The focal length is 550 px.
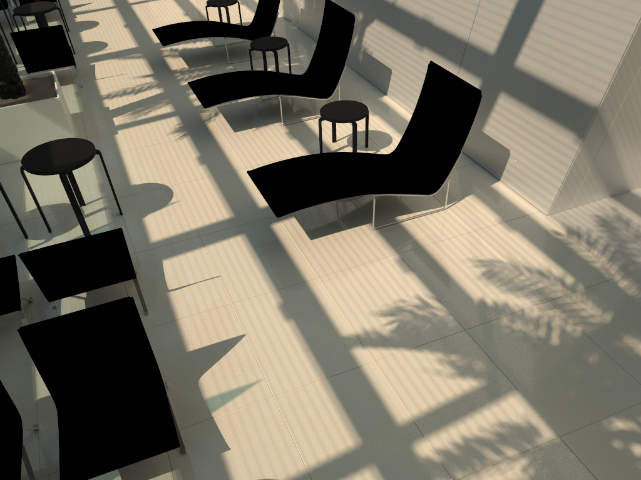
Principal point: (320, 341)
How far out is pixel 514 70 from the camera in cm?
557

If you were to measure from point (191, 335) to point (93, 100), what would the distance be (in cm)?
553

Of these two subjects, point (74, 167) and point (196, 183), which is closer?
point (74, 167)

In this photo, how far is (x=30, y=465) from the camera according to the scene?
3.49 m

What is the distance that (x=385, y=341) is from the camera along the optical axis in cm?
436

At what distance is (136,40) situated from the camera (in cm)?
998

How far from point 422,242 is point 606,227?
1.79 m

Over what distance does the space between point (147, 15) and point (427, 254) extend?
9.47 metres

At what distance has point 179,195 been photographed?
6071 mm

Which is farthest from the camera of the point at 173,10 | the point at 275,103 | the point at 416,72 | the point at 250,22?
the point at 173,10

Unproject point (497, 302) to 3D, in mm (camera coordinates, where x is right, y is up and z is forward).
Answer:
(1500, 327, 4614)

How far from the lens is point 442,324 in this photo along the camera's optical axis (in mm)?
4465

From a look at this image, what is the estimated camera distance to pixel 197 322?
4.62 metres

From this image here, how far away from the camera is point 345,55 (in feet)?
22.7

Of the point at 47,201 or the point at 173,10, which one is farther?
the point at 173,10

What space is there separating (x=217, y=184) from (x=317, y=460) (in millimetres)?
3829

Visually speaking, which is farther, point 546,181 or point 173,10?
point 173,10

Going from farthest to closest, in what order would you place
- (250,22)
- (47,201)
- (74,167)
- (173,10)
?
(173,10) > (250,22) > (47,201) > (74,167)

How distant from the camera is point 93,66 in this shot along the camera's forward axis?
9.11 metres

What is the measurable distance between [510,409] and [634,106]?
3.21 metres

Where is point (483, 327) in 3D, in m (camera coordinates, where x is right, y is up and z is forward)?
(1.32, 0.12, 4.42)

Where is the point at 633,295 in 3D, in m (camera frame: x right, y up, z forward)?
(2.64, 0.38, 4.60)

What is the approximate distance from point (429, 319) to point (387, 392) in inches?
34.0
